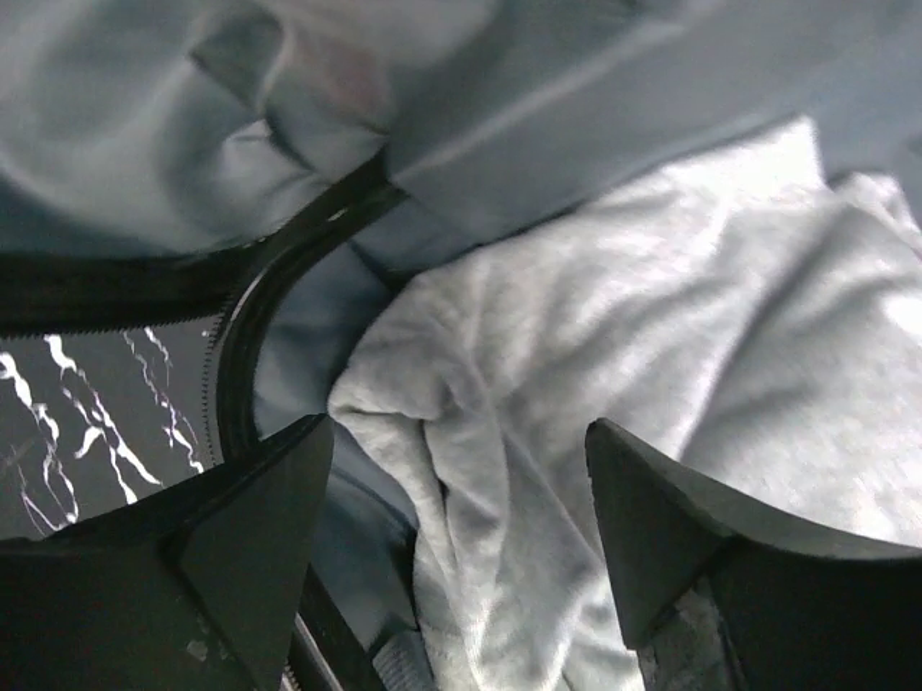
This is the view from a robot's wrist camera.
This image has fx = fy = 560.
Input: Does the cloth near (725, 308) appear on the right-hand side relative to the gripper? Return JSON.
Output: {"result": true}
Input: How far to go forward till I'm level with the cloth? (in cm) Round it. Return JSON.
Output: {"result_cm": 4}
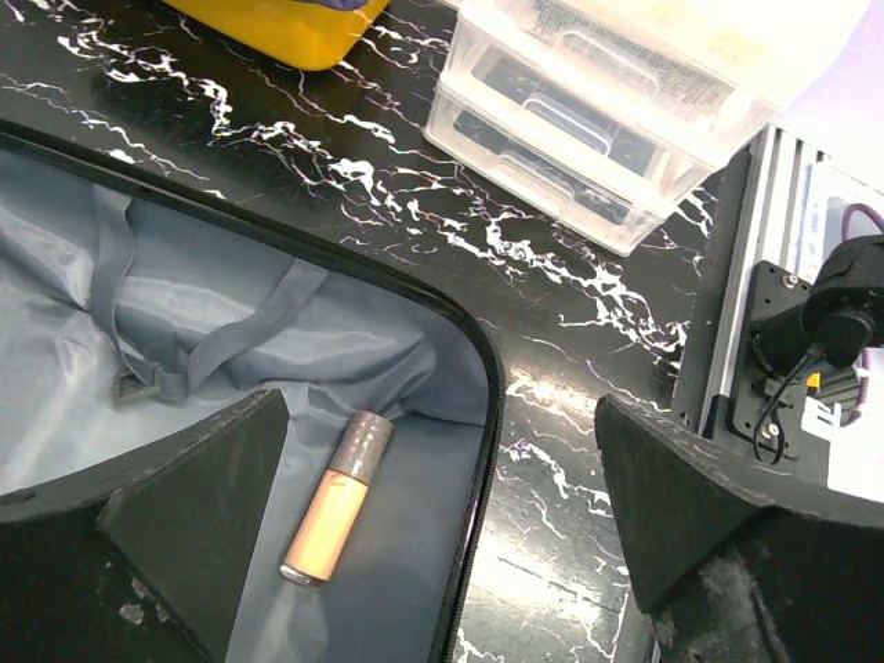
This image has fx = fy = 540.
Input: Does the grey cap appear on the right-hand side relative to the gripper? Return JSON.
Output: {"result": false}
Input: How far to go forward till I'm level with the grey cap? (in cm) Round it. Return JSON.
Output: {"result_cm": 11}
